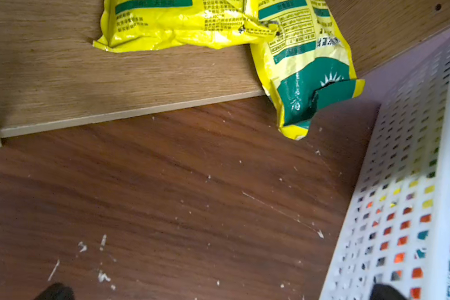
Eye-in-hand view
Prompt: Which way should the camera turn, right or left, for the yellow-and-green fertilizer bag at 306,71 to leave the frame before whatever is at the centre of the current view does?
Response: left

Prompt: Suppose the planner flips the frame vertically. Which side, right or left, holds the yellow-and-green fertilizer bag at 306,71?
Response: right

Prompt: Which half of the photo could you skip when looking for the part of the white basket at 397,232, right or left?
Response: left

